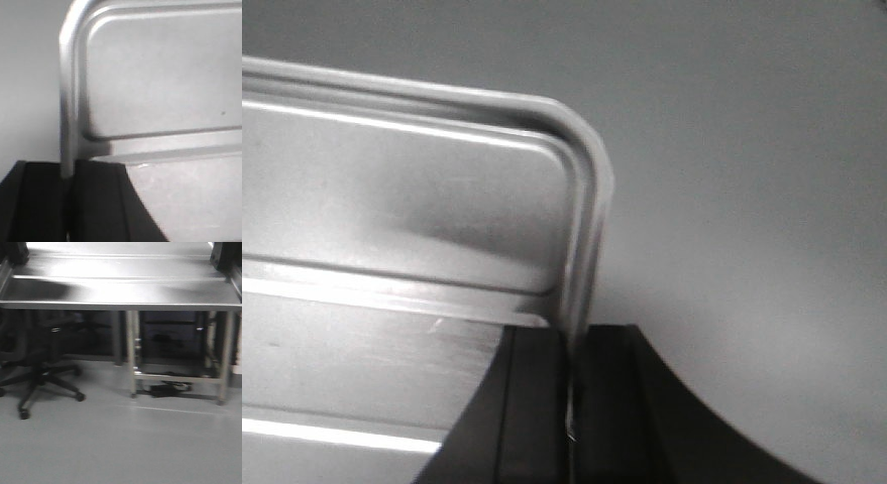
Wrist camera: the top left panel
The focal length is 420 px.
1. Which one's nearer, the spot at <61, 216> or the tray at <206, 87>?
the spot at <61, 216>
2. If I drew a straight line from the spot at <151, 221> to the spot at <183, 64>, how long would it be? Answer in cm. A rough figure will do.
7 cm
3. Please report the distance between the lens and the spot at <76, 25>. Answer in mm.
123 mm
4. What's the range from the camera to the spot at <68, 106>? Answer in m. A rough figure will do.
0.13 m
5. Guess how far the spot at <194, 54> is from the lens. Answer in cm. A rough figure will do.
15 cm
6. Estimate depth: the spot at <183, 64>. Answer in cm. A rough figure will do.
15 cm
